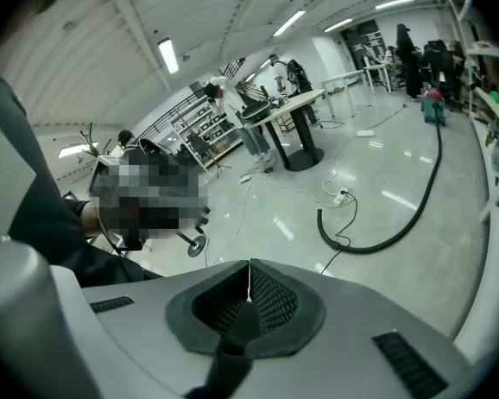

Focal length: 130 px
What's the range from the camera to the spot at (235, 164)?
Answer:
9.7 feet
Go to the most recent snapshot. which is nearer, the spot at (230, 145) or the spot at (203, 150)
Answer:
the spot at (203, 150)
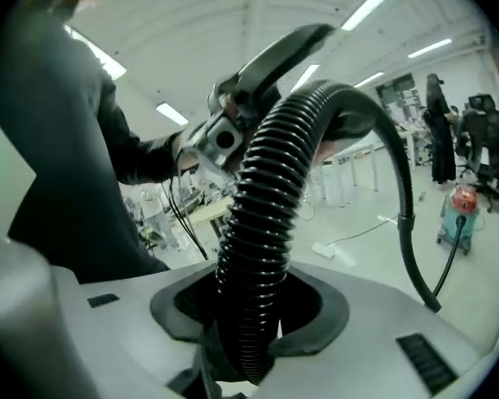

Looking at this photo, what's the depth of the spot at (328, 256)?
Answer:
3.4 feet
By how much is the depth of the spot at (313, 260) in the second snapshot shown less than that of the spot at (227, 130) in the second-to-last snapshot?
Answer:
8.3 feet
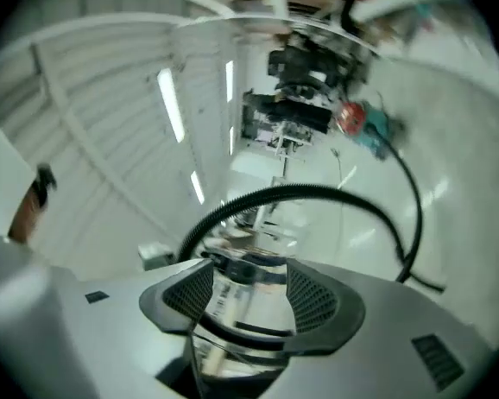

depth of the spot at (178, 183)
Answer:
10.0 feet
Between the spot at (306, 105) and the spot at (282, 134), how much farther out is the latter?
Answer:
3.7 feet
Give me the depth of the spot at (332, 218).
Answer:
4.5 feet
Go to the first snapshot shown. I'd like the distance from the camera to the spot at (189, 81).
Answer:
9.6 feet
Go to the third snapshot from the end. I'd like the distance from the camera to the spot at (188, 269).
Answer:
4.5 feet
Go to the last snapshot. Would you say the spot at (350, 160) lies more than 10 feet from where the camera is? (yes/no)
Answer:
no
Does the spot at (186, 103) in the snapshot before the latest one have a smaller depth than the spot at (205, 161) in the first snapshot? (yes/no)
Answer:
yes
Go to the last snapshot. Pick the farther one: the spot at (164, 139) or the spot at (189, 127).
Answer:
the spot at (189, 127)
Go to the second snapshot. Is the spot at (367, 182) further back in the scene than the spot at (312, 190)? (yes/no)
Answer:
no
